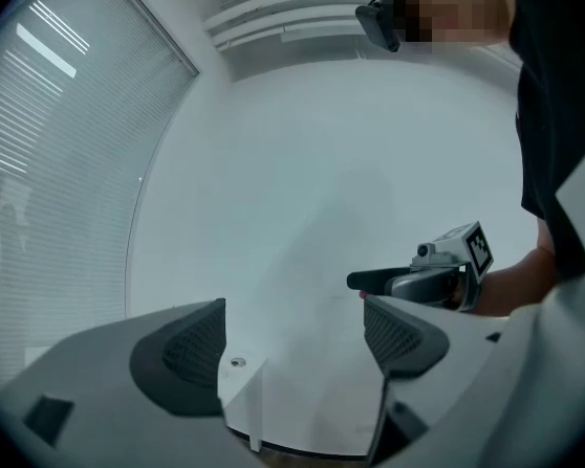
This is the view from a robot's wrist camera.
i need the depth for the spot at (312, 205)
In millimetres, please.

641 mm

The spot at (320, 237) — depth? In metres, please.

0.616 m

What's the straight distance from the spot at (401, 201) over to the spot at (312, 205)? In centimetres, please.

36.3 cm

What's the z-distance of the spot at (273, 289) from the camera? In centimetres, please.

63.3 cm

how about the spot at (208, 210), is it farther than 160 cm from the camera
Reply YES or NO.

NO

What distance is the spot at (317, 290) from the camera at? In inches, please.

23.3 in

